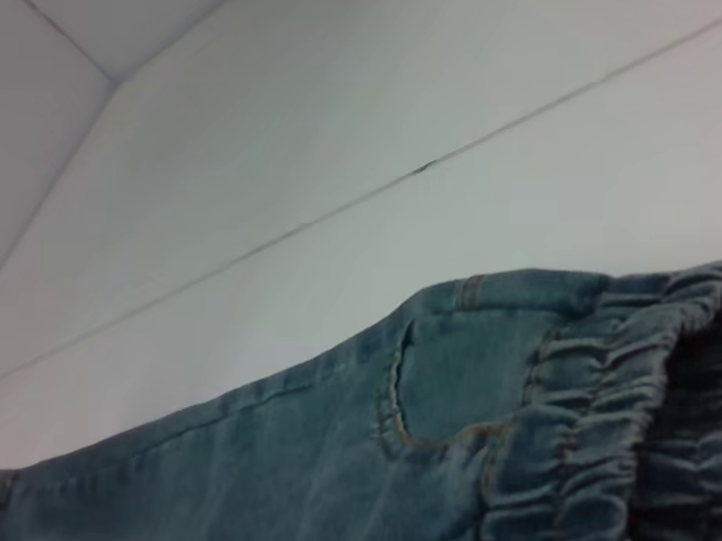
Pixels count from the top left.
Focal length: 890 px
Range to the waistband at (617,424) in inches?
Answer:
8.5
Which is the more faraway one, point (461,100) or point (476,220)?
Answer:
point (461,100)
